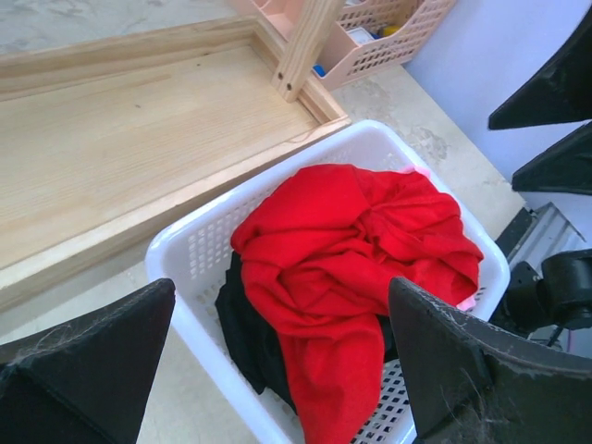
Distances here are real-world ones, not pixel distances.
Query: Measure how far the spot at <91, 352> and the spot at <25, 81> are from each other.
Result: It's about 443 mm.
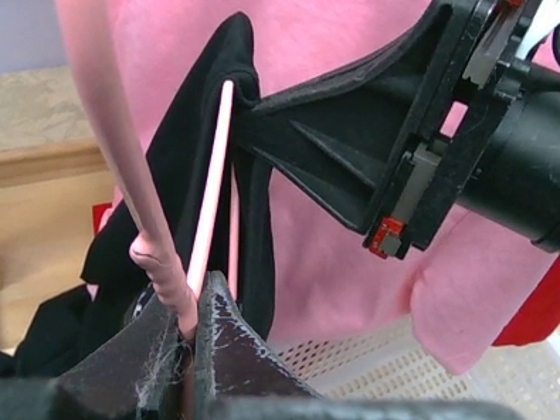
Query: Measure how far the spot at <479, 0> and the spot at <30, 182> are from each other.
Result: It's about 555 mm.
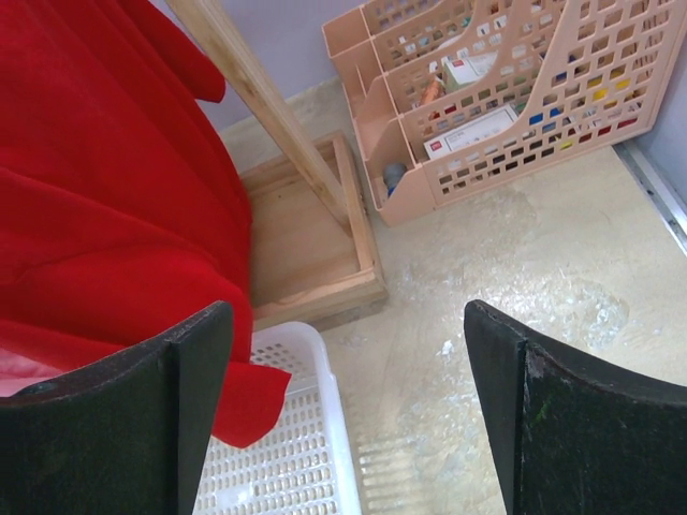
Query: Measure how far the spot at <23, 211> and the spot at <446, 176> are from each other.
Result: It's about 387 mm.
